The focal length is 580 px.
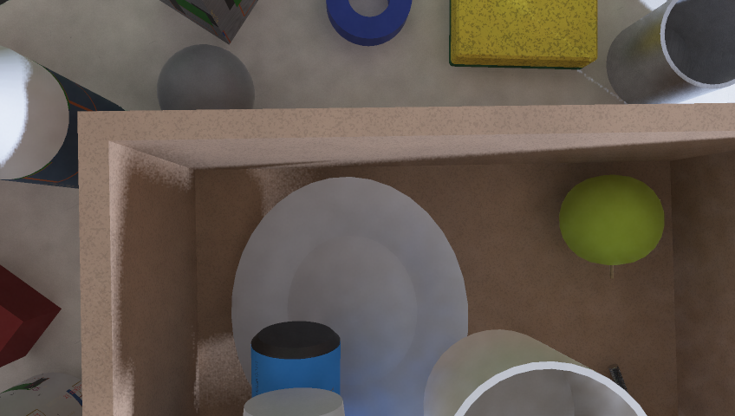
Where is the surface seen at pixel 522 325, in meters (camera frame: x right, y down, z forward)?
(0.121, 0.092, 0.448)

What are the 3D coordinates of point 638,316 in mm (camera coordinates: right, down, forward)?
(214, 86, 454)

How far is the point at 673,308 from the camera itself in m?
0.456

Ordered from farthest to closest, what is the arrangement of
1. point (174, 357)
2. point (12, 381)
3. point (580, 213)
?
point (12, 381)
point (580, 213)
point (174, 357)

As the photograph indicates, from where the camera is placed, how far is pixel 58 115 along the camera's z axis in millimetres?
298

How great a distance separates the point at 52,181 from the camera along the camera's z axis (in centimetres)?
34.1

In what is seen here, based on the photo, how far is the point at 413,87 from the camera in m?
0.450

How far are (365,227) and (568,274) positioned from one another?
17.3 centimetres

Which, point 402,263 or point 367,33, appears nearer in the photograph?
point 402,263

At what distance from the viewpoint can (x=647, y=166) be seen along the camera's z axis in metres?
0.456

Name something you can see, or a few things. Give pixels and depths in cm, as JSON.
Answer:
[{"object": "plate", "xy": [356, 288], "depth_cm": 39.6}, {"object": "ball", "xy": [204, 81], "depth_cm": 37.5}]

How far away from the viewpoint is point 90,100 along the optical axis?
0.347 m

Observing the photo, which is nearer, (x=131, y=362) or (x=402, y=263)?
(x=131, y=362)

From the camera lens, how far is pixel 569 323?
451mm

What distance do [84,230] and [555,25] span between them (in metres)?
0.347

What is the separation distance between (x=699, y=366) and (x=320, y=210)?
0.994 feet

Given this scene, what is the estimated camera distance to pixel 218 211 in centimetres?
43.6

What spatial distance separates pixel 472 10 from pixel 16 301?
1.257 feet
